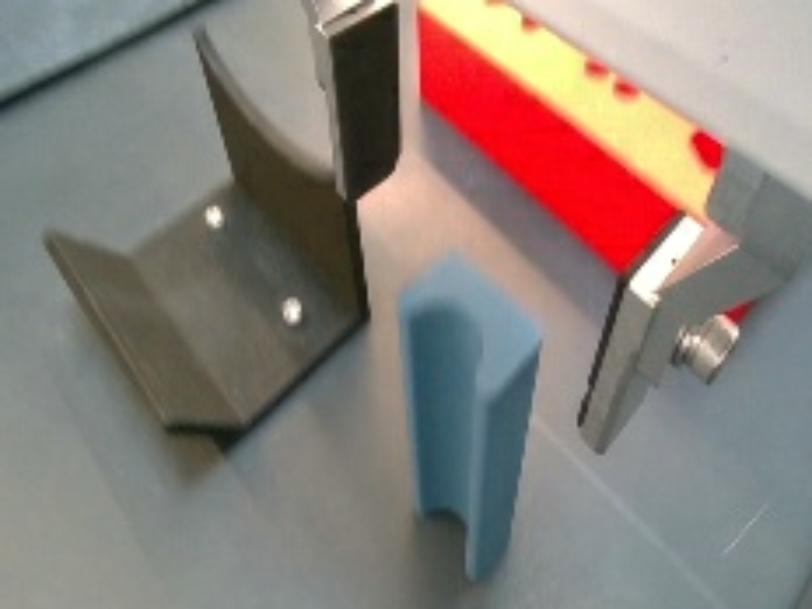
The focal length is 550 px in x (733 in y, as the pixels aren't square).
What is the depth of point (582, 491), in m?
0.242
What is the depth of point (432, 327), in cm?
16.4
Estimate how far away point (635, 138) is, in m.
0.271
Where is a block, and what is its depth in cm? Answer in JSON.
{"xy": [467, 351], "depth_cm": 16.8}
